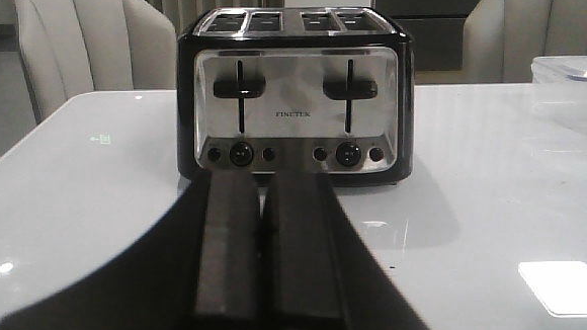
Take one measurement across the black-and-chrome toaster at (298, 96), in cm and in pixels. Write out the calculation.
Actual size ≈ 24.7 cm
Opposite edges: (178, 96), (412, 96)
Apparent size = 412 - 178 = 234 px
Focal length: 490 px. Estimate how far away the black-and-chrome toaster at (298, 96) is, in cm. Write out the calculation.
Depth = focal length × actual size / apparent size = 490 × 24.7 / 234 = 51.7 cm
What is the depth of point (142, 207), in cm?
53.1
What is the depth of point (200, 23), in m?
0.605
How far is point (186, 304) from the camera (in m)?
0.069
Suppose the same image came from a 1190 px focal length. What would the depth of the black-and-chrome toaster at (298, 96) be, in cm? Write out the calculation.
Depth = focal length × actual size / apparent size = 1190 × 24.7 / 234 = 125.6 cm
